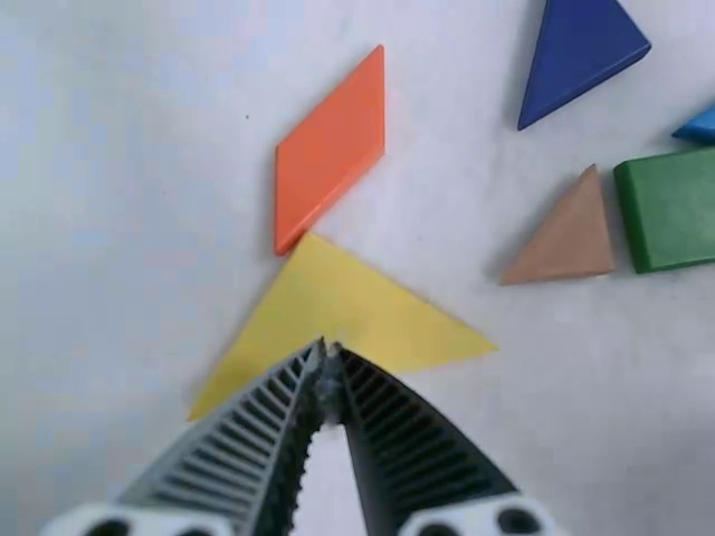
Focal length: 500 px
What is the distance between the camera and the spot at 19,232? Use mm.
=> I'd say 167 millimeters.
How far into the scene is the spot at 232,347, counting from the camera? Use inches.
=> I'd estimate 5.9 inches.
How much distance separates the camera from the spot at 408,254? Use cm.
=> I'd say 15.8 centimeters.
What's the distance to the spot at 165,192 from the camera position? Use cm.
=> About 16.6 centimeters from the camera.
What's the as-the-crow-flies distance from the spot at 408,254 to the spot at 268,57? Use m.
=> It comes to 0.080 meters.
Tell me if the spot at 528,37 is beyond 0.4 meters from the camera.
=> nope
